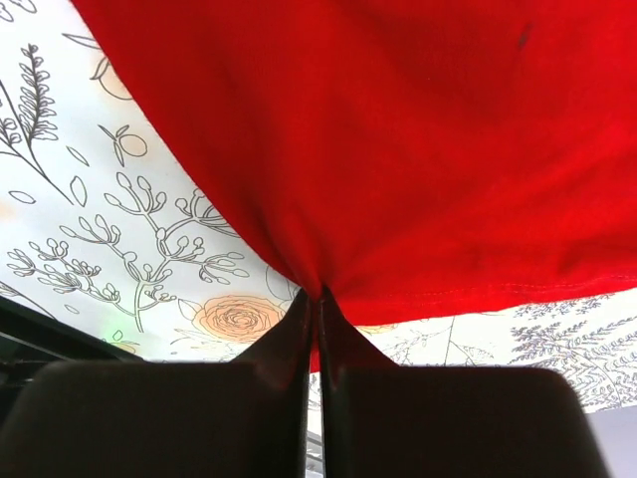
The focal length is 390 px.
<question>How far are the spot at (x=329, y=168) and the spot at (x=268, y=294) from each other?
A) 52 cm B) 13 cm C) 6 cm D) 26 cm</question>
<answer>C</answer>
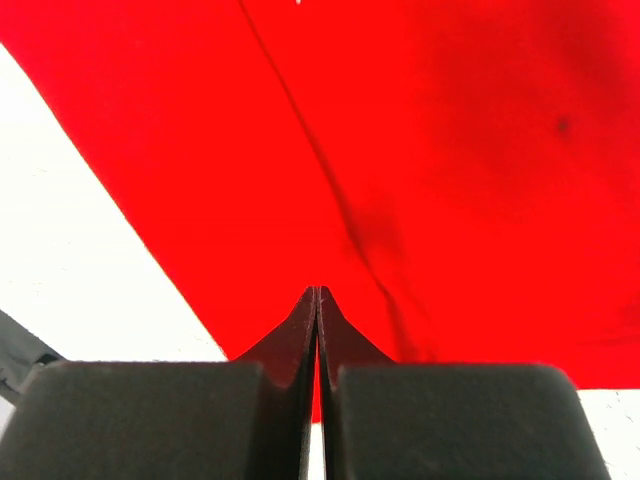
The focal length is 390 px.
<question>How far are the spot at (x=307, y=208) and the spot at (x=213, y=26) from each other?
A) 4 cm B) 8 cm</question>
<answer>B</answer>
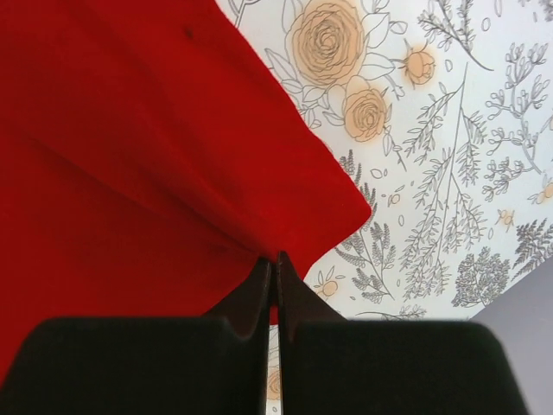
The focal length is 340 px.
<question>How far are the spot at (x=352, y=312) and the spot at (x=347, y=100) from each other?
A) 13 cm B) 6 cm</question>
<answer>A</answer>
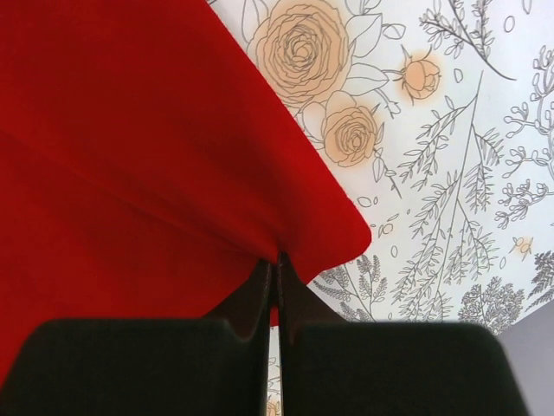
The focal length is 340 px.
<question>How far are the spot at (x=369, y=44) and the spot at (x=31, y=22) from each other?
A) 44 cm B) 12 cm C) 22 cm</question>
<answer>B</answer>
